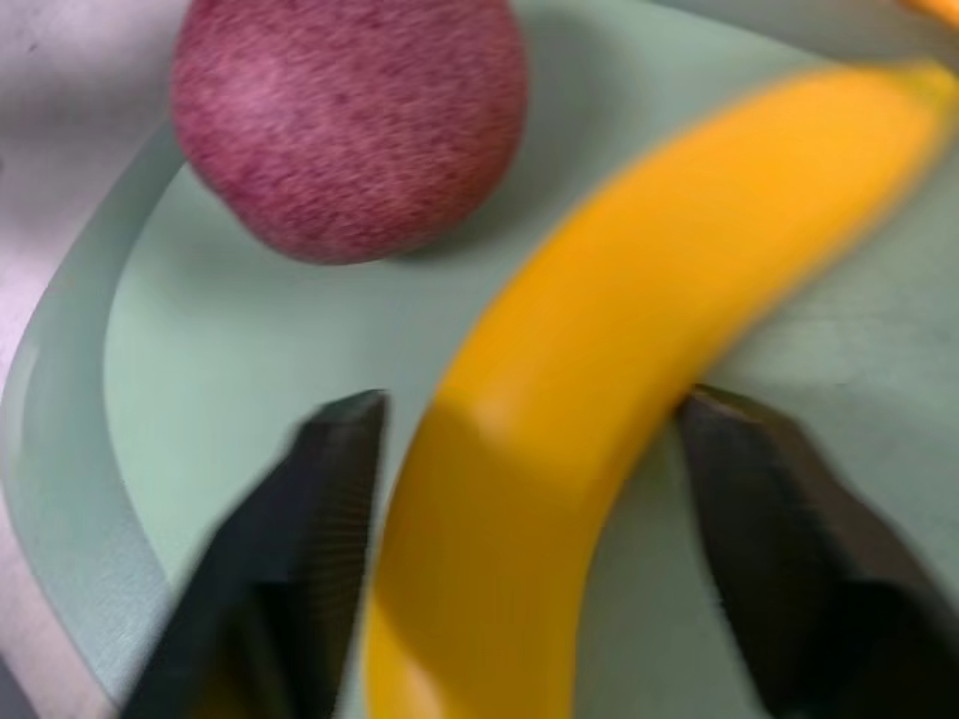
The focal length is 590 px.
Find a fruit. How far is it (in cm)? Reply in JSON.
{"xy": [351, 126], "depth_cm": 9.4}
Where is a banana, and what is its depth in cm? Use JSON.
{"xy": [558, 390], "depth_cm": 9.0}
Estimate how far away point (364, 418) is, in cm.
8.9
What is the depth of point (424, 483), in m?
0.091
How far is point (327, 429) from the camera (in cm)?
8.1
